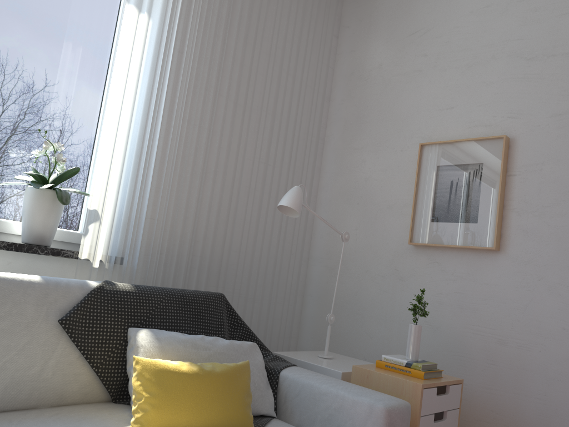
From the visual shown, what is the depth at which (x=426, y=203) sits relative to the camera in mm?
2448

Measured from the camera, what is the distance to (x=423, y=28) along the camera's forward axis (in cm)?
269

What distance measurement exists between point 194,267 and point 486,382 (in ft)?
4.57

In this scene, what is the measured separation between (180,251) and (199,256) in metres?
0.11

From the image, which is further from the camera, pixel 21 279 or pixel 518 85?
pixel 518 85

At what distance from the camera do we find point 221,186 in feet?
7.75

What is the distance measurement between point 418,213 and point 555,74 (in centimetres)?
86

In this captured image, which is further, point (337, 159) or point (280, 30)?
point (337, 159)

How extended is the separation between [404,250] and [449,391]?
0.81 metres

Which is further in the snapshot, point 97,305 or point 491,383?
point 491,383

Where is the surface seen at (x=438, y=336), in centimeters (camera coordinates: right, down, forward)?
(73, 54, 233)

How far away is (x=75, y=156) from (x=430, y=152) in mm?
1691

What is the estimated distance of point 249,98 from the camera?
250 centimetres

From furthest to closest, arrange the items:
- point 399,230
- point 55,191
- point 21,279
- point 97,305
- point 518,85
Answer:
point 399,230 > point 518,85 > point 55,191 > point 97,305 > point 21,279

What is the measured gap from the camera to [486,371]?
7.07 ft

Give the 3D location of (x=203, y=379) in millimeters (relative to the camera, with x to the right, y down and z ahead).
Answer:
(-241, 465, 1457)

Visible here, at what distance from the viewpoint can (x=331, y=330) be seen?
276cm

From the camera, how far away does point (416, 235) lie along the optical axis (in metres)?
2.45

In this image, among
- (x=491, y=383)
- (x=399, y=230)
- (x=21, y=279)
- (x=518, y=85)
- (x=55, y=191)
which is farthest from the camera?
(x=399, y=230)

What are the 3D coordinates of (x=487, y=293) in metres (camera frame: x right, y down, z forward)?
(0.91, 0.32, 2.21)

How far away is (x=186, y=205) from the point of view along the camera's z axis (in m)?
2.22

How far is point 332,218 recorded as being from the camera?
9.51ft

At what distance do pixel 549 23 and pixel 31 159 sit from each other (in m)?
2.36
